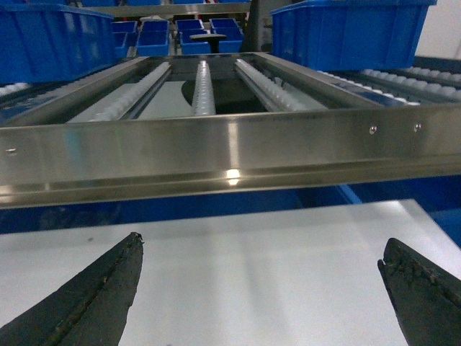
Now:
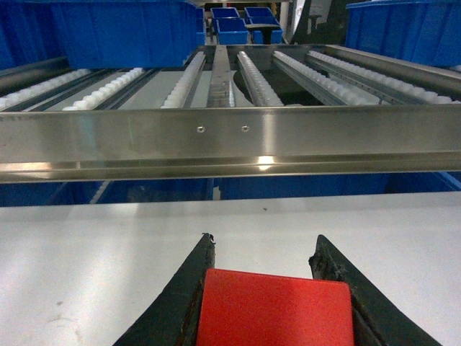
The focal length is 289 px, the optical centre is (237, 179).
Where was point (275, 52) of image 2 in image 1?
[200, 62]
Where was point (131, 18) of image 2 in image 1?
[1, 28]
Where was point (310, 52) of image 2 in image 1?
[237, 61]
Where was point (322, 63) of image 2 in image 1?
[238, 72]
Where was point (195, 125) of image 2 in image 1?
out of view
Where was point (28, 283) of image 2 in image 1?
out of view
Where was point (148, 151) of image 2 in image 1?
out of view
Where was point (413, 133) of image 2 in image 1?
[216, 151]
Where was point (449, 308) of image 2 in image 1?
out of view
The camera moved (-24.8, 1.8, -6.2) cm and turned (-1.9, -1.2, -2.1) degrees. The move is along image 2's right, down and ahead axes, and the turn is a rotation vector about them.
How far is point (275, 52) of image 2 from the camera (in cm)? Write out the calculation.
In image 1: (200, 62)
Lens distortion: small
Corrected for the turn = (200, 62) rotated by (1.9, 1.2, 2.1) degrees = (210, 50)
Shift in x = 210 - 275 = -65 px
Pixels from centre = 210 - 237 = -27 px
Depth = (focal length × move right - pixels from centre × move ahead) / shift = (289 × (-24.8) - (-27) × (-6.2)) / (-65) = (-7167.2 - 167.4) / (-65) = -7334.6 / (-65) = 112.8 cm
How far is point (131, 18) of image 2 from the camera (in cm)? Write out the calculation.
In image 1: (1, 28)
Lens distortion: small
Corrected for the turn = (1, 28) rotated by (1.9, 1.2, 2.1) degrees = (13, 10)
Shift in x = 13 - 131 = -118 px
Pixels from centre = 13 - 237 = -224 px
Depth = (focal length × move right - pixels from centre × move ahead) / shift = (289 × (-24.8) - (-224) × (-6.2)) / (-118) = (-7167.2 - 1388.8) / (-118) = -8556 / (-118) = 72.5 cm
